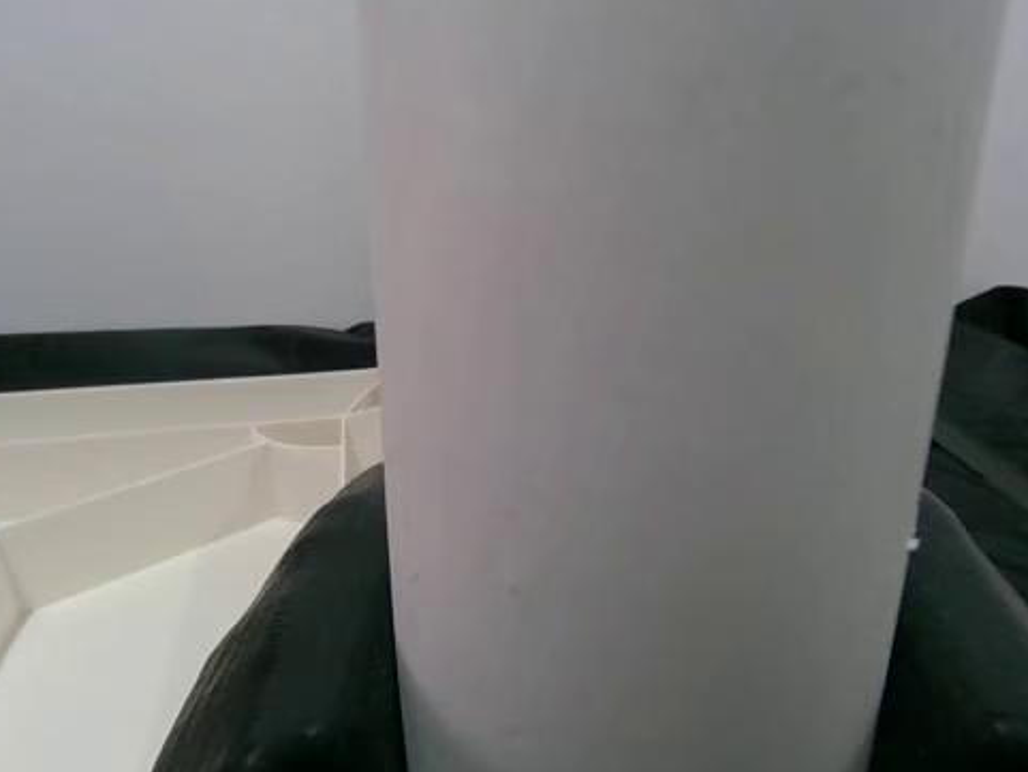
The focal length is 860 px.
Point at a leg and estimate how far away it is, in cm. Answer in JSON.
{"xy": [670, 317], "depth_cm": 5.1}
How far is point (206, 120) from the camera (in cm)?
47.2
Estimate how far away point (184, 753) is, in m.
0.06
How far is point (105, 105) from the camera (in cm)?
46.7
